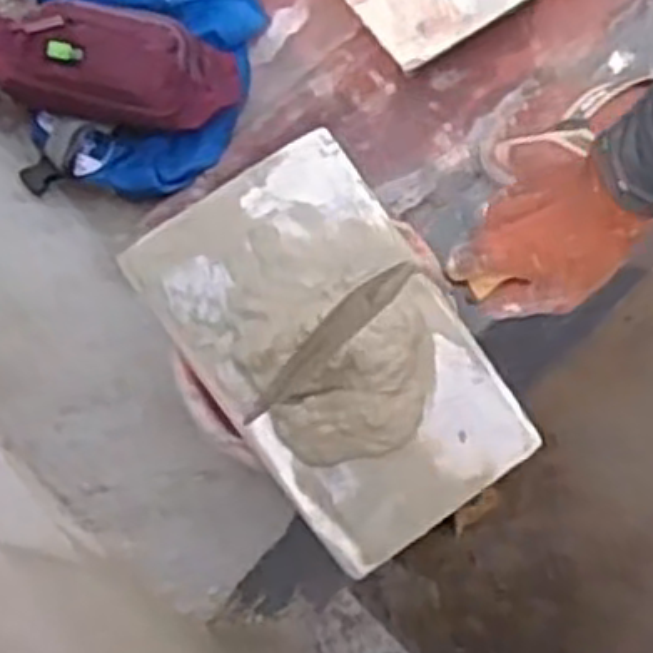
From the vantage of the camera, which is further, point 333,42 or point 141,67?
point 333,42

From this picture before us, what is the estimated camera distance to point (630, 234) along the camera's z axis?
0.633m

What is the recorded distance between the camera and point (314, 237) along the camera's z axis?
0.993 m

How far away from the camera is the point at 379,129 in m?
1.280

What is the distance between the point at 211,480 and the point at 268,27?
0.540m

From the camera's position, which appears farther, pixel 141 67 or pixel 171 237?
pixel 141 67

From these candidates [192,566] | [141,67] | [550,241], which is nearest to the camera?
[550,241]

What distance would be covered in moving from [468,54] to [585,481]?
3.435 feet

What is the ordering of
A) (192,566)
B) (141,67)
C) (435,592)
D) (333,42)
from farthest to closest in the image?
(435,592) → (333,42) → (141,67) → (192,566)

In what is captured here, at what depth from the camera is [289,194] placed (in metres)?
1.007

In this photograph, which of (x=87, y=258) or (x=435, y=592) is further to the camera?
(x=435, y=592)

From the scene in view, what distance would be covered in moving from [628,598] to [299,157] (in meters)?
1.299

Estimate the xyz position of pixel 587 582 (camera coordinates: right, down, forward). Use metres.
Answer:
(0.461, 0.451, 2.027)

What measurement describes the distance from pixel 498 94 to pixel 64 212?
498mm

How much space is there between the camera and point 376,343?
3.016 feet

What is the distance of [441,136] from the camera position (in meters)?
1.286

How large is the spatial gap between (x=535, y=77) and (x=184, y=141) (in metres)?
0.406

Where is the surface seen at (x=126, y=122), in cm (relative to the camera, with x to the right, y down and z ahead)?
(-20.9, -21.3, 120.6)

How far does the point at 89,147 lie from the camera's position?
1.219m

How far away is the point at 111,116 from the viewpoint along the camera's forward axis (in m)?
1.192

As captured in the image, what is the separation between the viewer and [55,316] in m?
1.148

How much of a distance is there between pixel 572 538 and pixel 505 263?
1488mm

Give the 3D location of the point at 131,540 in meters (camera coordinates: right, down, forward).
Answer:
(-0.175, 0.192, 1.053)
